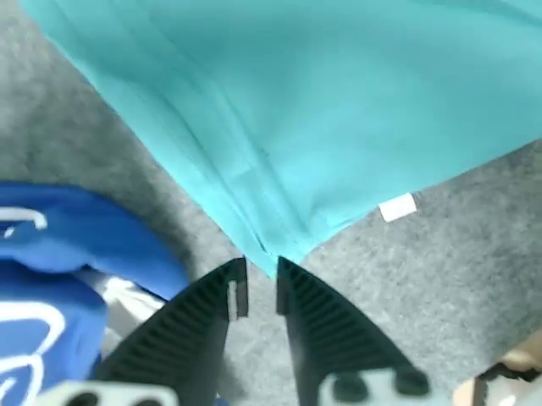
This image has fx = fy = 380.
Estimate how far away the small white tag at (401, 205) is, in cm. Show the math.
Real size ≈ 1.6 cm
Edges: (382, 214), (414, 201)
Size in the image = sqrt((414 - 382)^2 + (214 - 201)^2) = 35 px
Distance from the camera = focal length * real size / size in the image = 380 * 1.6 / 35 = 17.4 cm
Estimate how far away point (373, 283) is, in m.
0.193
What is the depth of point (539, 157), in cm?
17.1
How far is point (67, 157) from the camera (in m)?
0.151
